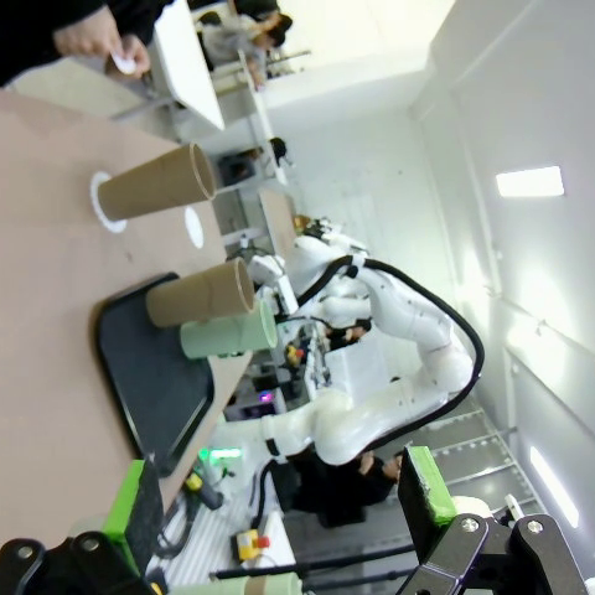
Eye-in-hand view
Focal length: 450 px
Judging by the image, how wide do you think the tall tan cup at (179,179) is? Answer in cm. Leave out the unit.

7.1

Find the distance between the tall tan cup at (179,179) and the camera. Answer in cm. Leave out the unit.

59.0

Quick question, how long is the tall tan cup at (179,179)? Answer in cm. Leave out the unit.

17.1

